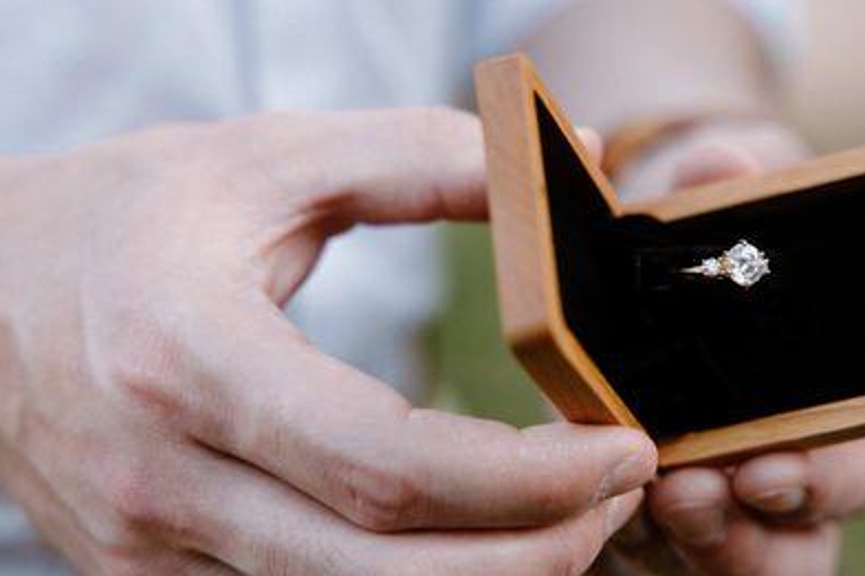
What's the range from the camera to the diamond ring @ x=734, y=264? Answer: 0.324 m.
